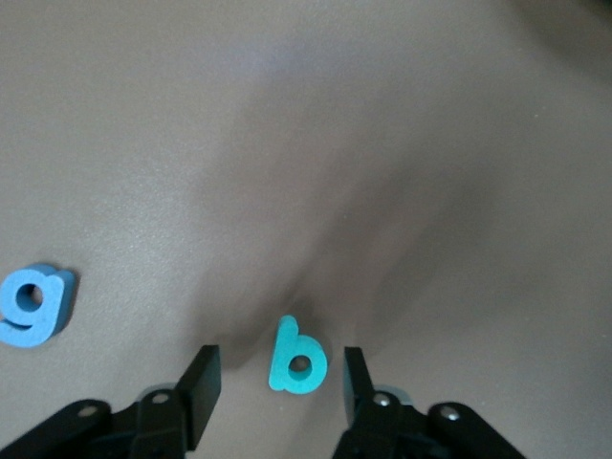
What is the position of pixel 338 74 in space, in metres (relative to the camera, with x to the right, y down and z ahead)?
(0.013, -0.068, 0.160)

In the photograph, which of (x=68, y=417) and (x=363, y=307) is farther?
(x=363, y=307)

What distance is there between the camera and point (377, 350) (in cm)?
17.3

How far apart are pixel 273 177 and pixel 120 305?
8.7 centimetres

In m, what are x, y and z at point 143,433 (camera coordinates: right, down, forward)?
(-0.043, 0.053, 0.096)

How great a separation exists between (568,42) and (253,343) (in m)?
0.20

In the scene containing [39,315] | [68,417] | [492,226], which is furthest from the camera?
[492,226]

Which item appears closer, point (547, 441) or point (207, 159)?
point (207, 159)

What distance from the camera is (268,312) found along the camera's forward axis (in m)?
0.17

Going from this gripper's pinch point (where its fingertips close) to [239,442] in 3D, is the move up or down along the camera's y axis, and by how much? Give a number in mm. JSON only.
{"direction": "down", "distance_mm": 38}

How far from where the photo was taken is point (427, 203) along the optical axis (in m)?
0.17

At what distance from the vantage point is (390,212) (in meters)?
0.17

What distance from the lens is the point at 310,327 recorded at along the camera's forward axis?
169 millimetres

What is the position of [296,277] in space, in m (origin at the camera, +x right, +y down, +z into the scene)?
(-0.005, 0.021, 0.166)

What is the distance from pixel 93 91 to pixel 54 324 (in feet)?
0.32

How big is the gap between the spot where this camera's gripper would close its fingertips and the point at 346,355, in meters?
0.03

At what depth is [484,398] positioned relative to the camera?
0.590ft

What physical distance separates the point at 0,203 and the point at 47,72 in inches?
2.26

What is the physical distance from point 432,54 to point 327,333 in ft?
0.44

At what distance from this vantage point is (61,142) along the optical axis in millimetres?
152

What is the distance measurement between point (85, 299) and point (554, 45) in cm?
23.7

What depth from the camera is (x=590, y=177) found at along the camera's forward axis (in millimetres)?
174

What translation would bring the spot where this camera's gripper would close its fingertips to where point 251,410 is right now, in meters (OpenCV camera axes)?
(-0.016, 0.023, 0.006)

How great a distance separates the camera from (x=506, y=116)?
0.17 m

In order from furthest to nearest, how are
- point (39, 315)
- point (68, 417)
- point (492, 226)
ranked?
1. point (492, 226)
2. point (39, 315)
3. point (68, 417)

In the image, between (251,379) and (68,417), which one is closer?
(68,417)

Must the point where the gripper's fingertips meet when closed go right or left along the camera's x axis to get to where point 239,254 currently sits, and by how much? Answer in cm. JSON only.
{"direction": "left", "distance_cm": 1.9}
